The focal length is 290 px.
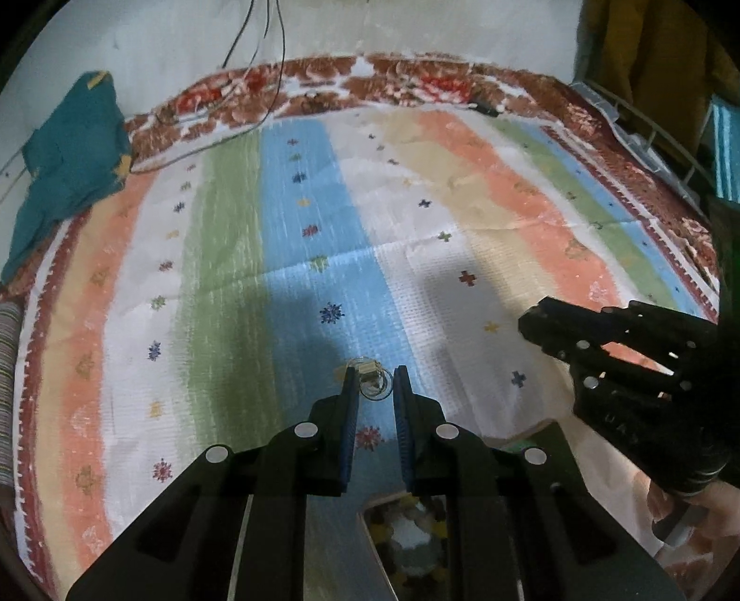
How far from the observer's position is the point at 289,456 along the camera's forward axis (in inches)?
2.62

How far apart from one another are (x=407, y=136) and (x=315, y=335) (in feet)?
1.35

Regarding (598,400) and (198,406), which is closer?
(598,400)

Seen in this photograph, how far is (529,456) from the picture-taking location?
63 mm

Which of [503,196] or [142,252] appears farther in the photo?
[503,196]

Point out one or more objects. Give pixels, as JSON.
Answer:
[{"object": "thin ring", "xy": [376, 387]}]

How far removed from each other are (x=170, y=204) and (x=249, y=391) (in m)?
0.33

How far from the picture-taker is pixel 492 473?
5.9 cm

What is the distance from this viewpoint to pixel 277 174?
0.39 metres

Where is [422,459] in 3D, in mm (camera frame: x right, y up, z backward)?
(14, -44, -70)

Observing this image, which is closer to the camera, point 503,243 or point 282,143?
point 503,243

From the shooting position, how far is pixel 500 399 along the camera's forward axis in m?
0.22

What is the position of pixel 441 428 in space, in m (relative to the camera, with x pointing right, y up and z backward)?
(0.021, -0.038, -0.078)

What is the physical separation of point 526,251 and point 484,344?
0.15 m

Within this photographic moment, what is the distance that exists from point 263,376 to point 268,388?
0.48 inches

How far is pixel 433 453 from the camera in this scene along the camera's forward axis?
0.07 m

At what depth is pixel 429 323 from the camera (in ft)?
0.86

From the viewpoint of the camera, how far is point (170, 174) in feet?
1.31
